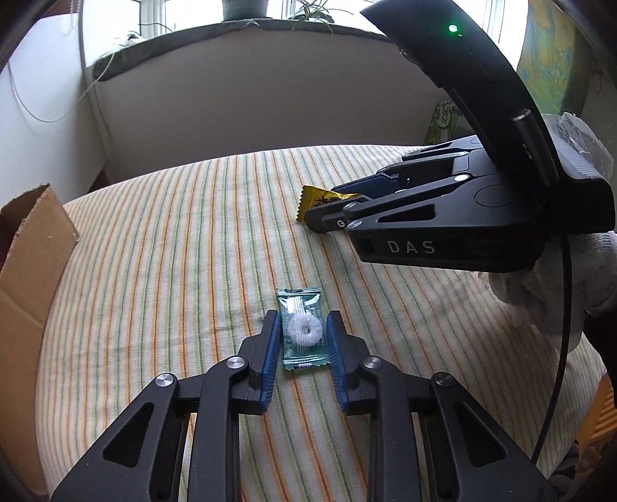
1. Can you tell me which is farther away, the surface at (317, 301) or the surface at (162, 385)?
the surface at (317, 301)
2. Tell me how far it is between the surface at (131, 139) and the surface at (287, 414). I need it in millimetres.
735 millimetres
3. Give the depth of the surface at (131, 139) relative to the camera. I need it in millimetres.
477 millimetres
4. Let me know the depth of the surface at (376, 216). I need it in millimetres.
91 millimetres
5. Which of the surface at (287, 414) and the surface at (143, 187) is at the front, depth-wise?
the surface at (287, 414)
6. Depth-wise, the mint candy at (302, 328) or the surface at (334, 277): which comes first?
the mint candy at (302, 328)
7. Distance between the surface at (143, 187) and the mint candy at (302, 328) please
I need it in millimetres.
206 millimetres
